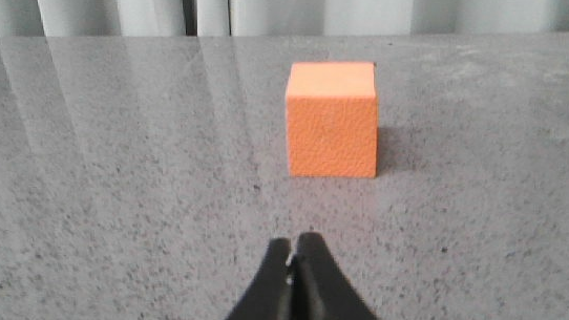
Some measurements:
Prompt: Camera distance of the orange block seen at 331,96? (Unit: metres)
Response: Approximately 0.325 metres.

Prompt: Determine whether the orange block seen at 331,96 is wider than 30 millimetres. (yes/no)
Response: Yes.

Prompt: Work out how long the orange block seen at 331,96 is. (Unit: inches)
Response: Approximately 3.3 inches.

